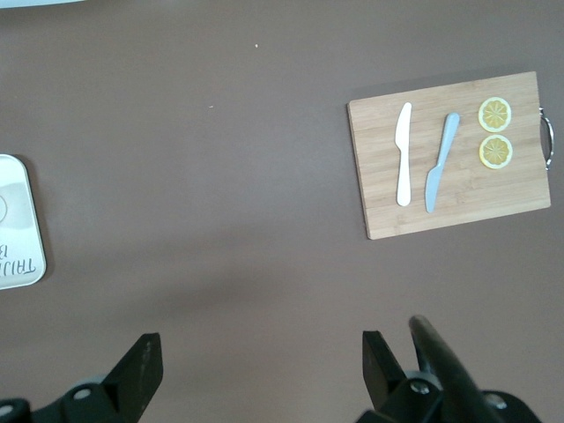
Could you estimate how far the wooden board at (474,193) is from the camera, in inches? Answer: 23.2 inches
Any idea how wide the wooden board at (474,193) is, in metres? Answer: 0.328 metres
